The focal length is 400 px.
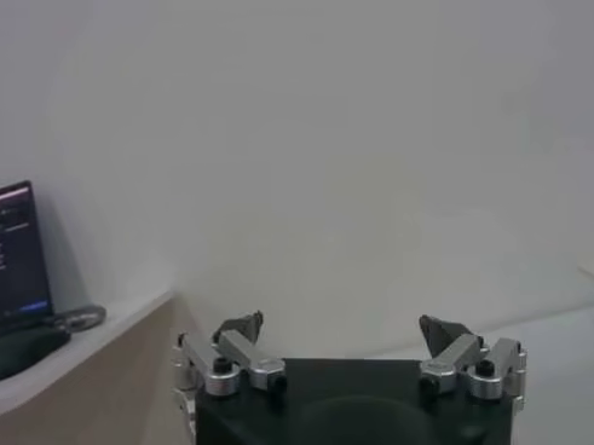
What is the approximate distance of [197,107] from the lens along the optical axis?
66.3 cm

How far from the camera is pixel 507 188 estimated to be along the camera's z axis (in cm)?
59.3

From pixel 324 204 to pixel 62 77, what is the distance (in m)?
0.489

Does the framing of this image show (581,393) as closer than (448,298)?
Yes

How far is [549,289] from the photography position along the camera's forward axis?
0.603 meters

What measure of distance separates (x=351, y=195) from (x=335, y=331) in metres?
0.236

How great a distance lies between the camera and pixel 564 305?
23.55 inches

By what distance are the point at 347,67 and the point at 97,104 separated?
0.421 meters

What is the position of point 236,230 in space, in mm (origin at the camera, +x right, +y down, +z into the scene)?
(-101, 14, 685)

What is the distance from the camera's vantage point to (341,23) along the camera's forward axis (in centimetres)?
60.2

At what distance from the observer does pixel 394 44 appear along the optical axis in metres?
0.592

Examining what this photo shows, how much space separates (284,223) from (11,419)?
718mm

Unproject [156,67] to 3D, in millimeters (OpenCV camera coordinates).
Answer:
(-226, -251, 665)

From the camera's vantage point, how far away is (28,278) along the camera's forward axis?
716 millimetres

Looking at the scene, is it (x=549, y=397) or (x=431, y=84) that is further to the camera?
(x=431, y=84)

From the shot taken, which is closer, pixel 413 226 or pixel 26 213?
pixel 413 226

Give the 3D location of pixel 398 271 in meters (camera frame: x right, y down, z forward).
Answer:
(0.168, 0.080, 0.645)

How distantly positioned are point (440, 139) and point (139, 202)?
1.679 feet

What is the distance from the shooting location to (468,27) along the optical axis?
570 millimetres

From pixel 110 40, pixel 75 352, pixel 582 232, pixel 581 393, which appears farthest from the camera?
pixel 110 40

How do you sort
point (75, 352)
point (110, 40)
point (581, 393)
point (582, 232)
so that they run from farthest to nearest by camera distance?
point (110, 40)
point (582, 232)
point (75, 352)
point (581, 393)

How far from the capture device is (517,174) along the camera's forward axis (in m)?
0.587

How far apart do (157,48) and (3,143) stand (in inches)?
13.14
